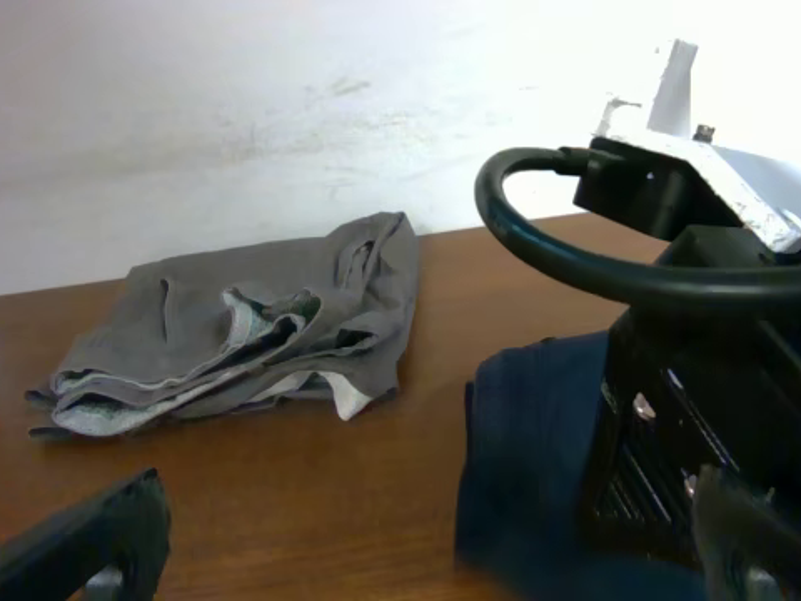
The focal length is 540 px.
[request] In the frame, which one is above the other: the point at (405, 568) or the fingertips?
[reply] The fingertips.
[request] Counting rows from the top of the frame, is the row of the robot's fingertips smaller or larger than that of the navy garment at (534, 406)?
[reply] Larger.
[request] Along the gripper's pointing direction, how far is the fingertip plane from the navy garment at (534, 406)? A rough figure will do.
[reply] 7 inches.
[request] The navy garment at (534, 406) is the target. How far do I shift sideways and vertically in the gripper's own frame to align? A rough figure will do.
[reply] Right: 2 inches and down: 5 inches.
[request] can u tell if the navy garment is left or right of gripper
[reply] Right.
